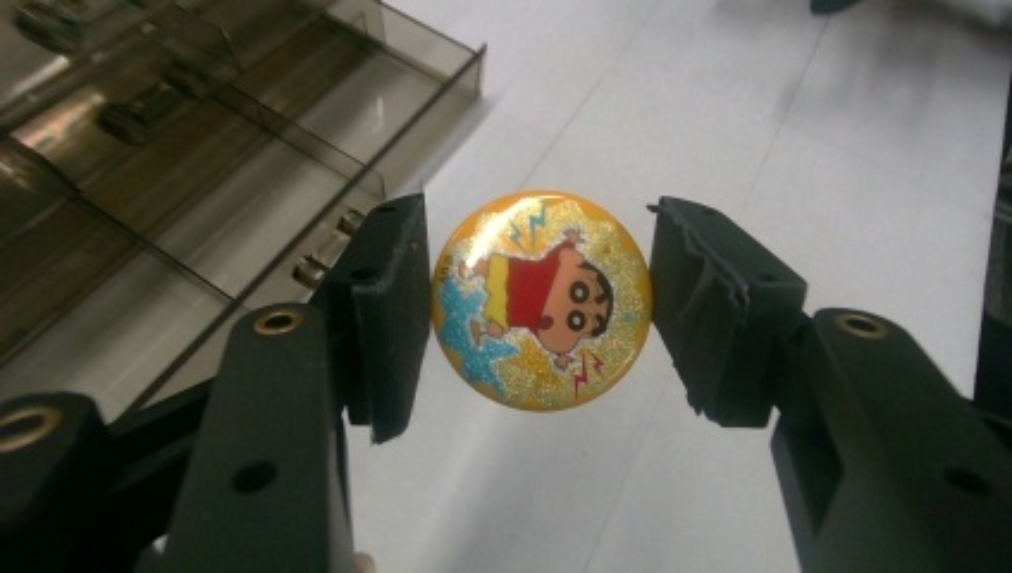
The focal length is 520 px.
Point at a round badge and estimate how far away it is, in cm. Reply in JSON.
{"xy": [542, 278], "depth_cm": 9.3}
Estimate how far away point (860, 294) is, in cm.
22.4
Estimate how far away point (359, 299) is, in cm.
7.3
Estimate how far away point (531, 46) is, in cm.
27.7
